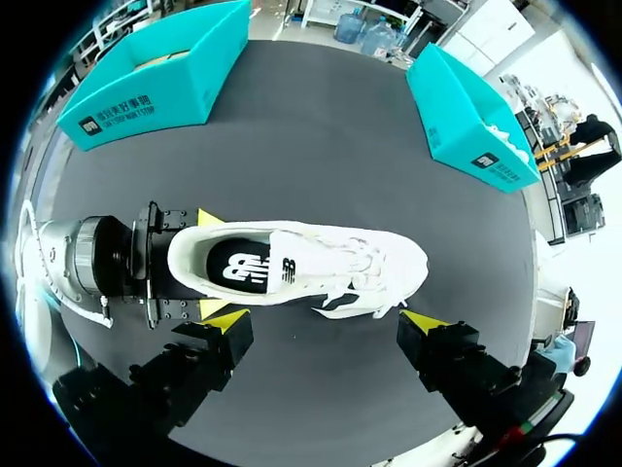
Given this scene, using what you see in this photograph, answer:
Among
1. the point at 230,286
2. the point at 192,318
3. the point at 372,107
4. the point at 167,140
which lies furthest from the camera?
the point at 372,107

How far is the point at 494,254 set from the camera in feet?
1.212

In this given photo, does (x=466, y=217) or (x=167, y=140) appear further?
(x=466, y=217)

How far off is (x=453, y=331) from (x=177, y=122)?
405 mm

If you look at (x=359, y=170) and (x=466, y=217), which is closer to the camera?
(x=359, y=170)

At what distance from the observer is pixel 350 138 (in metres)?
0.305

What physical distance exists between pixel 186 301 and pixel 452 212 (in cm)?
43.8

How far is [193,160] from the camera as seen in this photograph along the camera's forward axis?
0.775 feet

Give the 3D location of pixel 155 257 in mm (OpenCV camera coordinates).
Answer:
(-232, 24, 203)

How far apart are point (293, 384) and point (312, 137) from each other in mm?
361

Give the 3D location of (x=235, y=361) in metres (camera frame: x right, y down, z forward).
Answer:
(-0.043, 0.058, 0.077)

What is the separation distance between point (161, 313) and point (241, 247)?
11.6 cm

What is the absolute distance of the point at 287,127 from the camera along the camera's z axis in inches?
11.02

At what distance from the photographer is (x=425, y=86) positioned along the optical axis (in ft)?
1.075

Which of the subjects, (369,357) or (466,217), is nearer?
(369,357)

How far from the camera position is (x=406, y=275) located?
8.86 inches

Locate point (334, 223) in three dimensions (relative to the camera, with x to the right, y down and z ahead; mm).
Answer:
(11, -22, 274)

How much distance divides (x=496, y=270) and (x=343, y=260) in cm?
44.2

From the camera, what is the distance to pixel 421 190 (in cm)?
32.6

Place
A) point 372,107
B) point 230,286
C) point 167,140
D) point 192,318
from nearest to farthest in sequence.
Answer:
point 192,318 → point 230,286 → point 167,140 → point 372,107

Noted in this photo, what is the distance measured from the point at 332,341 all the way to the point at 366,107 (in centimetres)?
40.3

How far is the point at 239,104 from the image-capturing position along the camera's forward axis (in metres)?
0.266

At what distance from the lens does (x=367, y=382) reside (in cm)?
25.1
